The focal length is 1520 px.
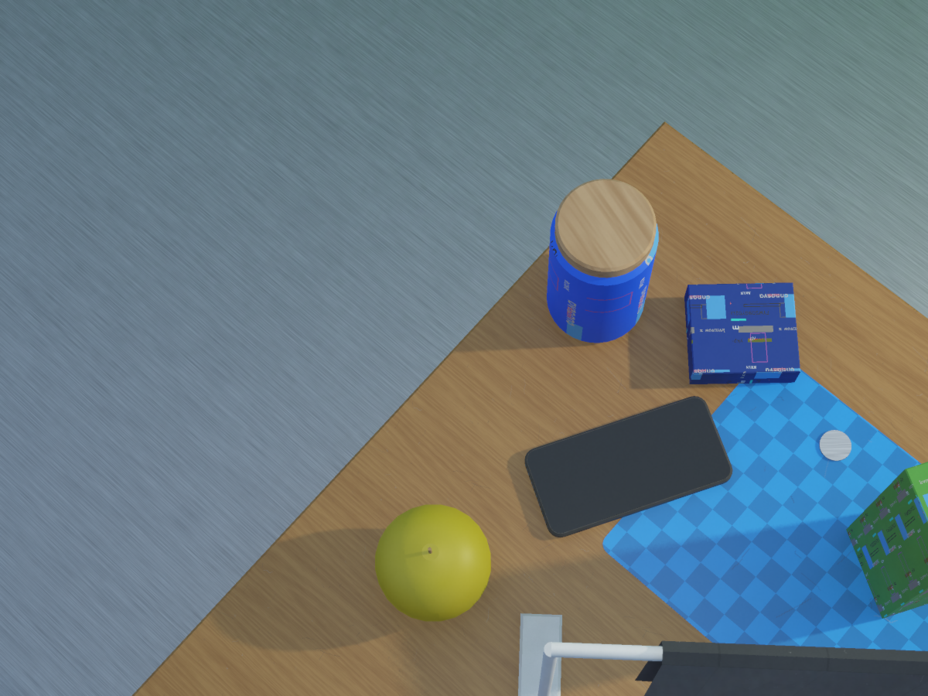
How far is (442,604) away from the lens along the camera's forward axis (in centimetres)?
105.4

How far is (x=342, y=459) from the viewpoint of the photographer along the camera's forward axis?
2071mm

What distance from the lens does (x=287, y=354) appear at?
212.2cm

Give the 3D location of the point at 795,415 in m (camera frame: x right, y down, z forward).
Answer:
(0.250, 0.051, 1.152)

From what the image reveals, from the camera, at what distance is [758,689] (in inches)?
29.35

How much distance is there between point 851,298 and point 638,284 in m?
0.206

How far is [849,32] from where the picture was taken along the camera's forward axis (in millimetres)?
2258

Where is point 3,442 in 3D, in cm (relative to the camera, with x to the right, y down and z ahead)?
(-63.3, 13.0, 209.4)

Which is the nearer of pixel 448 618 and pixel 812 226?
pixel 448 618

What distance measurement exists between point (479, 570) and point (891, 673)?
423 mm

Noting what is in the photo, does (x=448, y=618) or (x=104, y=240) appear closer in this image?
(x=448, y=618)

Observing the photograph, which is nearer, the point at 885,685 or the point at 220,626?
the point at 885,685

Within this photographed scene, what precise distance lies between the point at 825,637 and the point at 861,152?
1.241 metres

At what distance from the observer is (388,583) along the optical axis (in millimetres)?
1061

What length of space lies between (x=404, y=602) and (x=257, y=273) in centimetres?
116.7

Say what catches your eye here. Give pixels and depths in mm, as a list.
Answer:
- phone [627,466]: 1134 mm
- jar [601,260]: 1039 mm

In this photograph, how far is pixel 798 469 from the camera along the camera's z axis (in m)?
1.138

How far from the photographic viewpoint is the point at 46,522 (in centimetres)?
205.6
